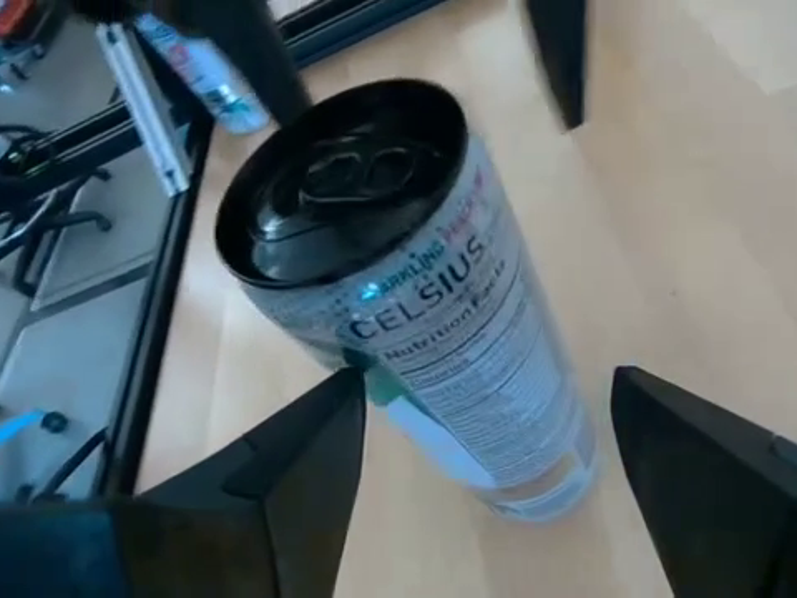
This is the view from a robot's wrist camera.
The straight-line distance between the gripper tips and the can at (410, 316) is 2.6 centimeters.
